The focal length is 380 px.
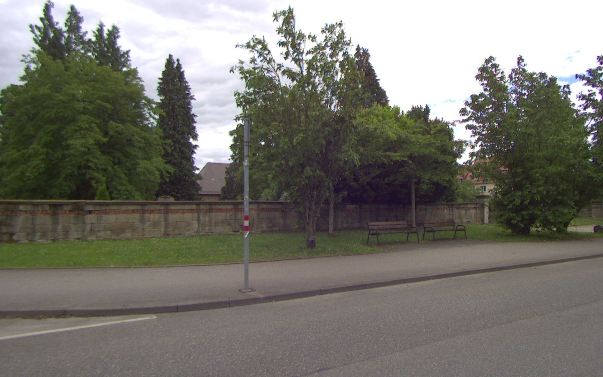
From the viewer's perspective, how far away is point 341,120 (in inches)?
428

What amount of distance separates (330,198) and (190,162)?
39991mm

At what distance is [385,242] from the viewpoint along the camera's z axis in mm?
13030

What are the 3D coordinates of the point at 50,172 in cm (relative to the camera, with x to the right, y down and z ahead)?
(-2091, -130, 3261)

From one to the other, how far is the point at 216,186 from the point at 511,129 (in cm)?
6696

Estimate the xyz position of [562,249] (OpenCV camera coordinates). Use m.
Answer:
(8.20, 1.85, 11.52)

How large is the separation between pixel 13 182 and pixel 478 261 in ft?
100

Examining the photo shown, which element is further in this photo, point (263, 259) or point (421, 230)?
point (421, 230)

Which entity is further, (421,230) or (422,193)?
(422,193)

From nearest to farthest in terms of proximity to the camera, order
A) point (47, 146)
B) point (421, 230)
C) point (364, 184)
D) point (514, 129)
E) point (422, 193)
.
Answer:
point (514, 129) → point (421, 230) → point (364, 184) → point (422, 193) → point (47, 146)

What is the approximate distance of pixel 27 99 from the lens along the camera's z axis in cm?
3242

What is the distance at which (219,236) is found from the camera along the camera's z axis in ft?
44.5

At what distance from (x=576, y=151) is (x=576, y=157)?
0.56m

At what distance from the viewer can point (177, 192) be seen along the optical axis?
163 feet

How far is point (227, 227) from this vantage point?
15606 mm

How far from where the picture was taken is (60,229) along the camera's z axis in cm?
1270

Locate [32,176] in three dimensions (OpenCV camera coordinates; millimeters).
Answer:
(-20027, -816, 29152)

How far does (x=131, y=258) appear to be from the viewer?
9365mm

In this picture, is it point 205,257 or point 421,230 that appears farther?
point 421,230

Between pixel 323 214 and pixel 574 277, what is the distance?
11.2 meters

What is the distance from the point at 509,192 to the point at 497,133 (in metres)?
2.43

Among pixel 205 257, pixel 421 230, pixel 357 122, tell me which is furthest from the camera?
pixel 421 230

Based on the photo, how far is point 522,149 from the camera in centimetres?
1594
